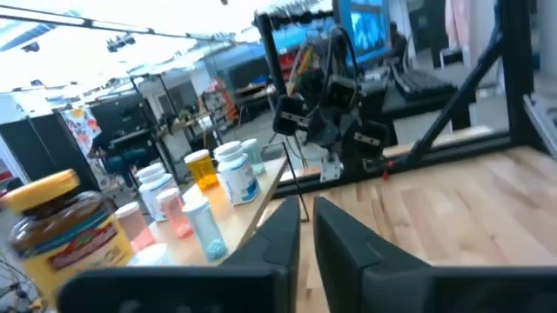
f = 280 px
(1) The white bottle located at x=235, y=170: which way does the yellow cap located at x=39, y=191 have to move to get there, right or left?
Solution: right
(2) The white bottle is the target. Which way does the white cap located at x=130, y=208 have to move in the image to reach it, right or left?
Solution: right
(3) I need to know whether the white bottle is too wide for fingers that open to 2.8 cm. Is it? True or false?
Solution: true
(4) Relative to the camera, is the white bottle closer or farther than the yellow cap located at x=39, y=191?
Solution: farther
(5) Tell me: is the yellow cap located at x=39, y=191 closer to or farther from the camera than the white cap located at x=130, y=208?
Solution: closer
